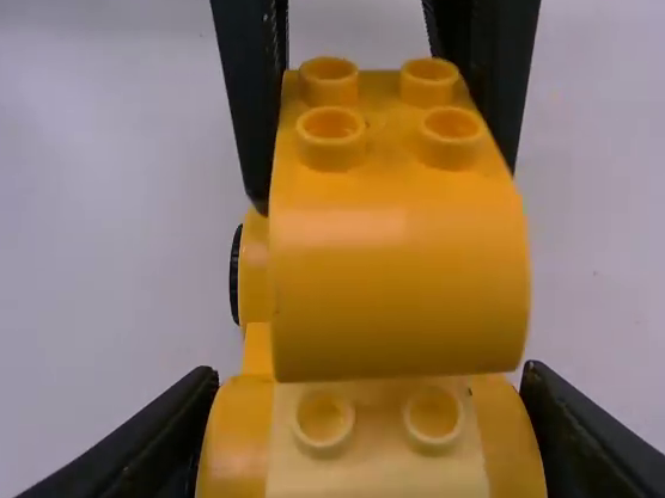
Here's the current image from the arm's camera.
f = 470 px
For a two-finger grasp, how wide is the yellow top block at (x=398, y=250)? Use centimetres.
~3.2 cm
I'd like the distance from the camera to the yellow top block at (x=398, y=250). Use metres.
~0.057 m
